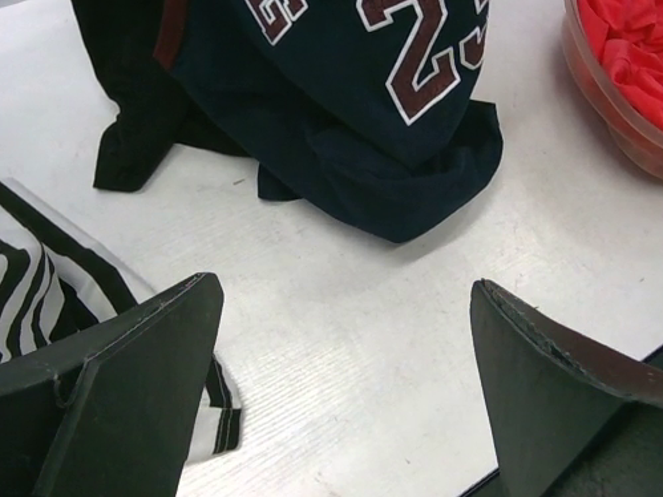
Point [520, 71] vs point [88, 4]: how much deeper into the scene is the first? Measure in m.
Answer:
About 0.119 metres
Find the depth of point [242, 265]. Measure in m.
Answer:
About 0.489 metres
What's the depth of point [658, 15] in this frame? Measure in m.
Answer:
About 0.583 metres
So how far away from us is point [570, 201] in this picture? Measure in m.
Answer:
About 0.528 metres
Can you tell if point [277, 153] is closer to the camera than point [273, 493]? Answer yes or no.
Answer:
No
Measure how far point [88, 4] and point [570, 201] are from each other. Measure in m.
Answer:
About 0.507 metres
